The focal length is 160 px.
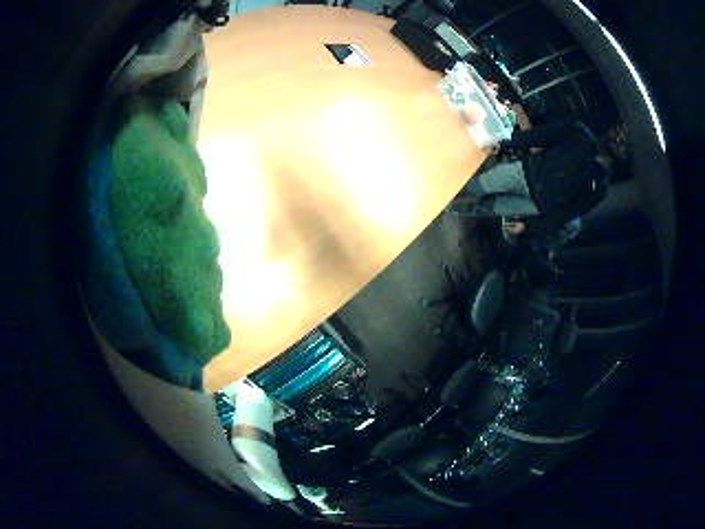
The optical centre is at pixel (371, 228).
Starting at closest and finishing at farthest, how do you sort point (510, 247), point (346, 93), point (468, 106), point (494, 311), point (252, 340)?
point (252, 340)
point (346, 93)
point (468, 106)
point (494, 311)
point (510, 247)

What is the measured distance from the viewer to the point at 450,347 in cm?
158.9

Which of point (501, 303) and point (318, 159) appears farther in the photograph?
point (501, 303)

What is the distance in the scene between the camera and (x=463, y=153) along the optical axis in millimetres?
648

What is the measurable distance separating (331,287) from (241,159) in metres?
0.332

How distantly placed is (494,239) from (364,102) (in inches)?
103.76

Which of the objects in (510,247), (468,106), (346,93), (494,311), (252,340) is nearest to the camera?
(252,340)

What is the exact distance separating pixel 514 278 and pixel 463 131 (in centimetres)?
181.9

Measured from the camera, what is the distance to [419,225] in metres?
0.461

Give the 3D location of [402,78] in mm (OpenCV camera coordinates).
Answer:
(119, -619, 534)

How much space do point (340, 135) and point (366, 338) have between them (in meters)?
1.376

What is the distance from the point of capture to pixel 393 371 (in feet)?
4.002

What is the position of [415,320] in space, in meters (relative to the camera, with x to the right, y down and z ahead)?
(0.391, 0.902, 1.385)

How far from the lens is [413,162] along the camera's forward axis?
1.579 feet

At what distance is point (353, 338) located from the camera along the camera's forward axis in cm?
110.6

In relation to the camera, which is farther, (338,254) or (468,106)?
(468,106)

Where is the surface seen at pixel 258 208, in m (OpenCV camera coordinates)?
(-0.225, -0.033, 0.278)

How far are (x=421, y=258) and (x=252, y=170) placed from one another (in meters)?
1.466

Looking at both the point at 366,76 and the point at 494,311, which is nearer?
the point at 366,76

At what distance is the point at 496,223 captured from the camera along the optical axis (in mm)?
2180

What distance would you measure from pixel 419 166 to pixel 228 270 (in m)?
0.563

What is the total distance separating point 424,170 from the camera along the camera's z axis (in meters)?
0.499

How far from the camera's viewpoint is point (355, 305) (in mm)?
1153
